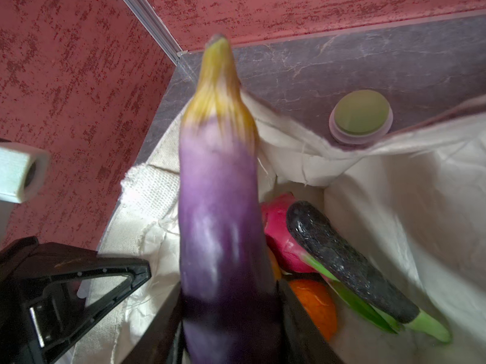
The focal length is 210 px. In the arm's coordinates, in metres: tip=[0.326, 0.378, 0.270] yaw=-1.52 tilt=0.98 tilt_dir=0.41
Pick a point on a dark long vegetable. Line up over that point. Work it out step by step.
Dark long vegetable: pixel (231, 302)
Going straight down, the gripper lands at: (226, 293)
Error right in the picture ≈ 0.013 m
Error up in the picture ≈ -0.001 m
Picture right, in the arm's axes = (cos(yaw), sin(yaw)) = (cos(-1.52), sin(-1.52)) = (0.051, -0.999)
Picture up, in the arm's axes = (-sin(yaw), cos(yaw)) = (0.999, 0.051)
Move = error right × picture right + error up × picture up = 0.013 × (0.051, -0.999) + (-0.001) × (0.999, 0.051) = (0.000, -0.013) m
New position = tip + move = (0.326, 0.378) + (0.000, -0.013) = (0.326, 0.365) m
Length of the move = √(0.000² + (-0.013)²) = 0.013 m
Lined up already (within 0.02 m)? 0.013 < 0.02, so yes
